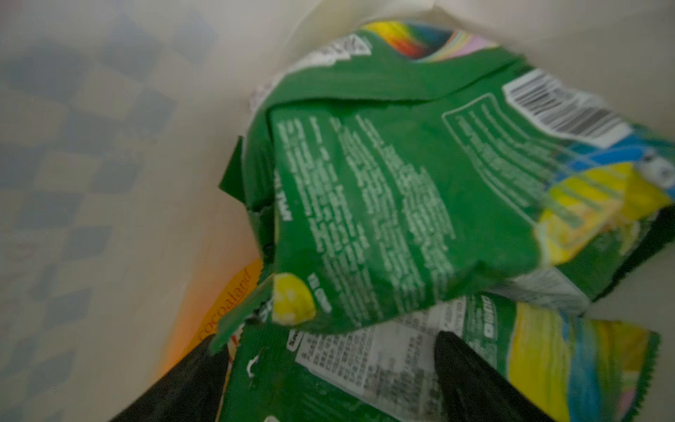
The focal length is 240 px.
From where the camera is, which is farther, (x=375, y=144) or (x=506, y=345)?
(x=506, y=345)

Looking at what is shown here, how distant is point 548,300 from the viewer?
10.5 cm

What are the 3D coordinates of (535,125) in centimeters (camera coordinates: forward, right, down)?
(6.6, 5.7, -2.2)

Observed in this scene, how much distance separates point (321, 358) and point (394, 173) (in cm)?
7.8

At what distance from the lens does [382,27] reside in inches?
3.08

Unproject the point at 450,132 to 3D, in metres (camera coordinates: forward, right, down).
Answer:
(0.068, 0.034, -0.021)

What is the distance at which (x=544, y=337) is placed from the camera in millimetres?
94

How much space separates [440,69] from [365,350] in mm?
98

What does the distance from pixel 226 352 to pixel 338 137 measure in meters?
0.090

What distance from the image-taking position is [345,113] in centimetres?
6.2

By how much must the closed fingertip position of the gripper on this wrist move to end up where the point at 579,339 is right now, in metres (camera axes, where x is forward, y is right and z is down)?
(0.001, 0.102, -0.001)

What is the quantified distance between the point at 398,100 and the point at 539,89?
0.142 feet

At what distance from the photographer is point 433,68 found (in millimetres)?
73

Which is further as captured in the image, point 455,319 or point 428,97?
point 455,319

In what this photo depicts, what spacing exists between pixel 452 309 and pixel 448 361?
2.0cm

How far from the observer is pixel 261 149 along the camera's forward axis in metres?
0.062

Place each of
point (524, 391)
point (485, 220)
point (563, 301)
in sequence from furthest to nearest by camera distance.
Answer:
point (563, 301) > point (524, 391) > point (485, 220)

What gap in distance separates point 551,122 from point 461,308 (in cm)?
6.8

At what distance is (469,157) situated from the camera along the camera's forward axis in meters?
0.066

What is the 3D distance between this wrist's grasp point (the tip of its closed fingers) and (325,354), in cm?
0.6

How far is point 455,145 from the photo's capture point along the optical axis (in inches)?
2.63

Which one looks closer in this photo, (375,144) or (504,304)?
(375,144)

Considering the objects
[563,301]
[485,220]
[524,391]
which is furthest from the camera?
[563,301]

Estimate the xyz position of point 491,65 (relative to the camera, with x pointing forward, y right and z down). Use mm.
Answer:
(73, 50, -42)

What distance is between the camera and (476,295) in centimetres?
9.9

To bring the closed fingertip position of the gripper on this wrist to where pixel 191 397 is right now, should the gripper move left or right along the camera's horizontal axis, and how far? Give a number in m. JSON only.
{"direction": "left", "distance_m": 0.041}
